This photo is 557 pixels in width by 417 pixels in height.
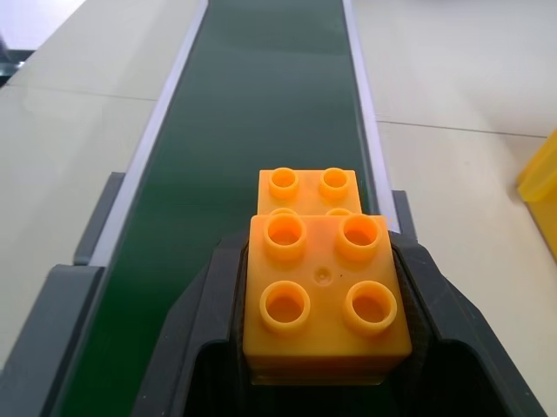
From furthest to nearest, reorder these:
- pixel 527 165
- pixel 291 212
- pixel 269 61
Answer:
pixel 527 165 > pixel 269 61 > pixel 291 212

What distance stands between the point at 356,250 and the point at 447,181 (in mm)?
174

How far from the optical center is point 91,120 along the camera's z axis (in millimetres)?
247

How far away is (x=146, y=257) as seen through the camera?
0.090 meters

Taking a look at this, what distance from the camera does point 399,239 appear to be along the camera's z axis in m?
0.083

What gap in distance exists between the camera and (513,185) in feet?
0.727

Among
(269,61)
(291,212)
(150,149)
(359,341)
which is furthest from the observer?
(269,61)

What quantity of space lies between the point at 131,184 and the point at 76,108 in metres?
0.187

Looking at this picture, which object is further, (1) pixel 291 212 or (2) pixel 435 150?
(2) pixel 435 150

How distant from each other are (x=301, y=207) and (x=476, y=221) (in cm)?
14.9

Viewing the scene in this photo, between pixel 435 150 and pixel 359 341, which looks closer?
pixel 359 341

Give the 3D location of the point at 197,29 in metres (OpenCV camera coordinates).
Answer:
(-0.043, -0.097, 0.183)

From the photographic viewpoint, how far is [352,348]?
0.064 meters

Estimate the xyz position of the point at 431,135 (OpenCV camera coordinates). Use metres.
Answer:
(0.111, -0.054, 0.248)

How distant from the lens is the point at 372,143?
0.127m

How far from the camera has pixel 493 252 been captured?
0.187 m

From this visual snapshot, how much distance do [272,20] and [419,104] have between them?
0.142 m

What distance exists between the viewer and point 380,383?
77mm

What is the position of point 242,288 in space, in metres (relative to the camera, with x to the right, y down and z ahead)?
(-0.007, 0.016, 0.070)

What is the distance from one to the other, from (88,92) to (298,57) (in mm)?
186

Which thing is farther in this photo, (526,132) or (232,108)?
(526,132)

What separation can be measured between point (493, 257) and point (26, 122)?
311 mm

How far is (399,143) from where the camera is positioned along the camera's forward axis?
9.43 inches
